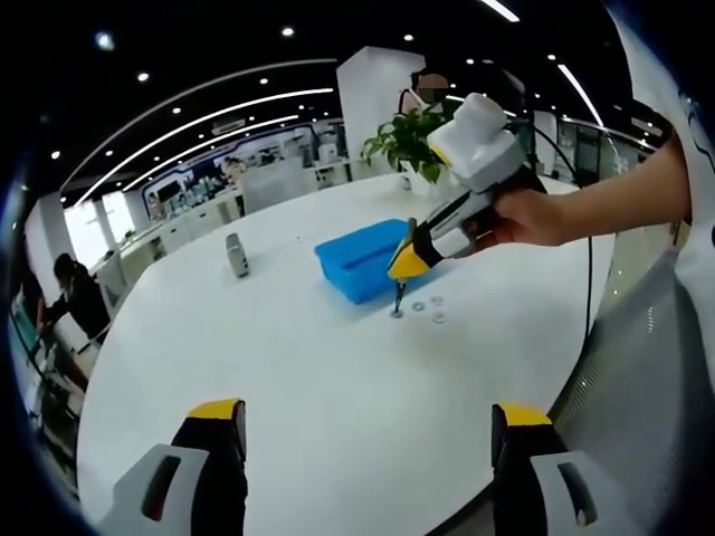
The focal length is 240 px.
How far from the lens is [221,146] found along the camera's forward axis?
3491 mm

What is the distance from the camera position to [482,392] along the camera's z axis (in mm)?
190

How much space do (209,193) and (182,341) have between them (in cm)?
500.8

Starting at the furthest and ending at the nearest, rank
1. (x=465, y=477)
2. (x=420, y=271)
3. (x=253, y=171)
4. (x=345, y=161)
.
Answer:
(x=345, y=161)
(x=253, y=171)
(x=420, y=271)
(x=465, y=477)

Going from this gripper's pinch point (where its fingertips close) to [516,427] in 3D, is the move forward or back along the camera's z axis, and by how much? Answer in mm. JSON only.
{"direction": "back", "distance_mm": 45}

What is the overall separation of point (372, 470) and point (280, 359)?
166 millimetres

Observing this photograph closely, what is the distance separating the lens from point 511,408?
8.5 centimetres

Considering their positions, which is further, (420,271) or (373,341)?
(373,341)

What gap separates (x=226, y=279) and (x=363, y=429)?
43.1cm

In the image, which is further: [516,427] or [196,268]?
[196,268]

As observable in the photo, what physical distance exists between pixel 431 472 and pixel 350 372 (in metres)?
0.130

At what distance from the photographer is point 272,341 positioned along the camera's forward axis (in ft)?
0.928

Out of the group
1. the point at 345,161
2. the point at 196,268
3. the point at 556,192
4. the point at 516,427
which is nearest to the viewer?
the point at 516,427

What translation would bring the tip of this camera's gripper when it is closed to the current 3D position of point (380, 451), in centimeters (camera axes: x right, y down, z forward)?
(0.4, 7.5, 4.6)

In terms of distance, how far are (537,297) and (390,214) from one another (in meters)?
0.439

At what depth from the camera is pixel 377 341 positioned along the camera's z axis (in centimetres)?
26.4

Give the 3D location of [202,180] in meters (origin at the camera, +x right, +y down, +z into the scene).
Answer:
(-3.473, -2.256, 3.565)

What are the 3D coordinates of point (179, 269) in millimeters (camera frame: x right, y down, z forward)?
(-611, -64, 567)

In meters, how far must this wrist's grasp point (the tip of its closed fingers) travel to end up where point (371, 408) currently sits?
0.096

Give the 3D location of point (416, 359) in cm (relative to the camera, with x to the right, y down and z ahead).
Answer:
(4.7, 7.3, 23.7)

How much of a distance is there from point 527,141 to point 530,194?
1856 mm

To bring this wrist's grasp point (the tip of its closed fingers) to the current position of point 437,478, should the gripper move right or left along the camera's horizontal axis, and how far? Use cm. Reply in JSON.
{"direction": "right", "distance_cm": 4.8}

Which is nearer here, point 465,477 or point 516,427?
point 516,427

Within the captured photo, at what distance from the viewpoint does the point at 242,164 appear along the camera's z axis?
3.862 meters

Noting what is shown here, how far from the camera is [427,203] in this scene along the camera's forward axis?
0.668m

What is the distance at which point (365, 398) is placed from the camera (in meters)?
0.207

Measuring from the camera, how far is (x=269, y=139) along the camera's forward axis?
387.1 cm
